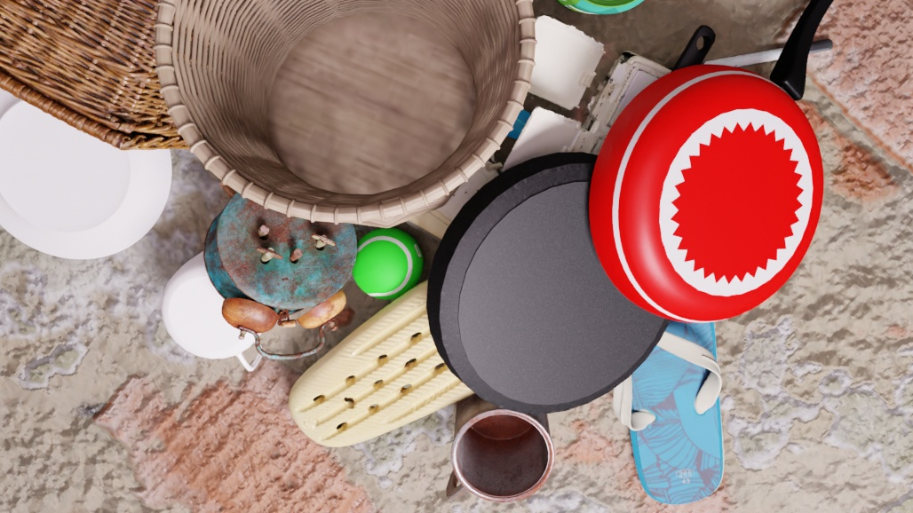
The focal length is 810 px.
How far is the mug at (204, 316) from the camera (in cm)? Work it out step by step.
Edges: (184, 264), (250, 372)
Physical span ~ 11.7 cm
Apparent span = sqrt((250 - 184)**2 + (372 - 264)**2) = 127 px
Depth = focal length * physical span / apparent span = 810 * 11.7 / 127 = 74.6 cm
